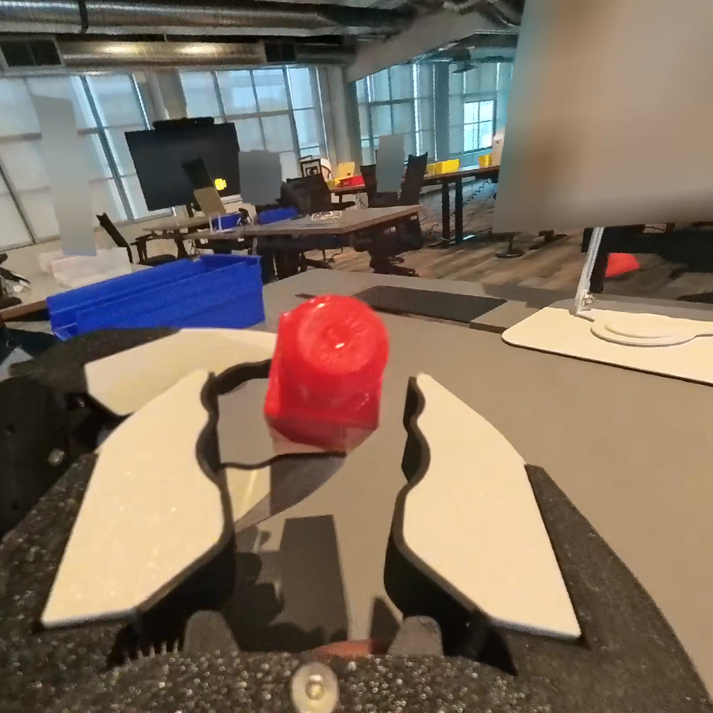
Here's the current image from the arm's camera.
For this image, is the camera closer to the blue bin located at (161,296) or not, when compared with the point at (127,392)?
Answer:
No
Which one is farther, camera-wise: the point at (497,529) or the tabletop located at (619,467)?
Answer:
The tabletop located at (619,467) is further.
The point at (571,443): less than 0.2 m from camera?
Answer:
No
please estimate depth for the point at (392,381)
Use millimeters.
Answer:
About 436 mm from the camera.
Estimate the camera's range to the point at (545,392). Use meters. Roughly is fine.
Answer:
It's roughly 0.38 m from the lens.
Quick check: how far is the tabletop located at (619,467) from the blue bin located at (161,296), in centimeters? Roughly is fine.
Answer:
About 53 cm apart.
